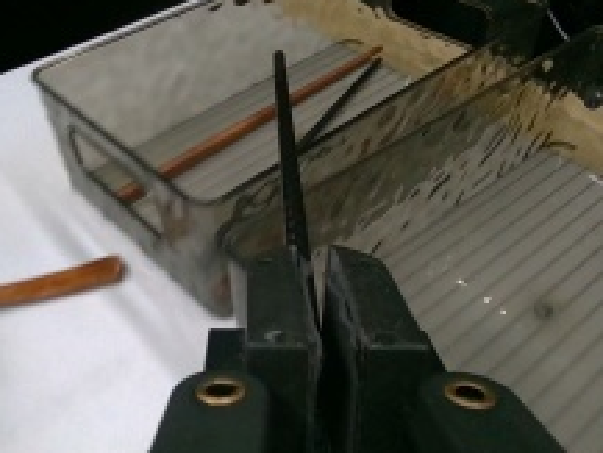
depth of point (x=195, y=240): 26 centimetres
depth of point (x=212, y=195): 35 centimetres
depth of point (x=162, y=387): 26 centimetres
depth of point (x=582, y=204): 35 centimetres
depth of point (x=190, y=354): 28 centimetres
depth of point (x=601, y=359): 28 centimetres
